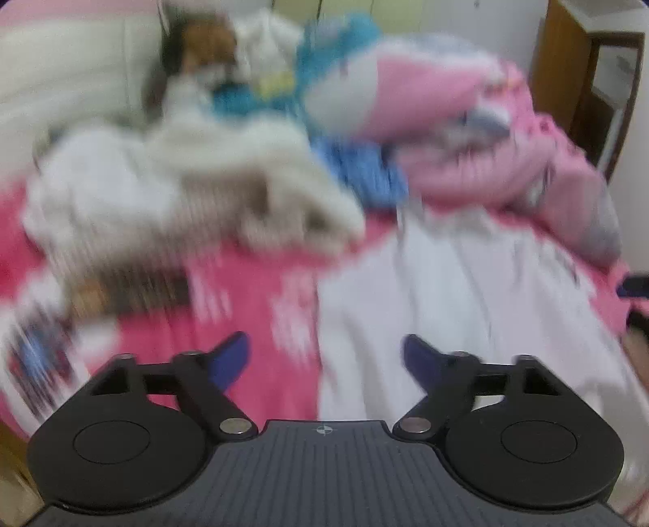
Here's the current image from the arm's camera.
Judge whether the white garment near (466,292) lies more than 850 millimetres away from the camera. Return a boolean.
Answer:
false
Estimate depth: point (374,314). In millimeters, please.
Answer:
332
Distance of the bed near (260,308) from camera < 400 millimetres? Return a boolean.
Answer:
true
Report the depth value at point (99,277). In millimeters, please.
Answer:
283
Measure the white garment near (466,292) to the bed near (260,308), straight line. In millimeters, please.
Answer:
272
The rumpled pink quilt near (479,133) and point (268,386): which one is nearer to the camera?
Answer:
point (268,386)
